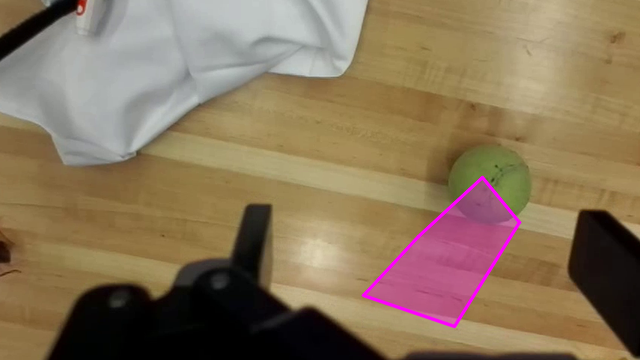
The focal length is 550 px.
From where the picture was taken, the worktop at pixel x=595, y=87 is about 17.8 inches away.
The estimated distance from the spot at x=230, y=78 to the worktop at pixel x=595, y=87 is 11.8 inches.
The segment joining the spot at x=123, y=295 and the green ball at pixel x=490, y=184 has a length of 14.3 inches.
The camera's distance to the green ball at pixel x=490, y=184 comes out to 16.7 inches.
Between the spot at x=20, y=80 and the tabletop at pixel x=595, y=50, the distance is 18.0 inches.
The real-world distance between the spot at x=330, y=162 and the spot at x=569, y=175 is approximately 8.3 inches.
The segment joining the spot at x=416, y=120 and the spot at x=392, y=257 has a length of 5.3 inches.
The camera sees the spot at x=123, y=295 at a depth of 4.1 inches.
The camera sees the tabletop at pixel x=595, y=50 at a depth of 17.4 inches.
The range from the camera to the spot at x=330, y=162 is 19.0 inches.
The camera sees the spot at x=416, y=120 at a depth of 18.4 inches.
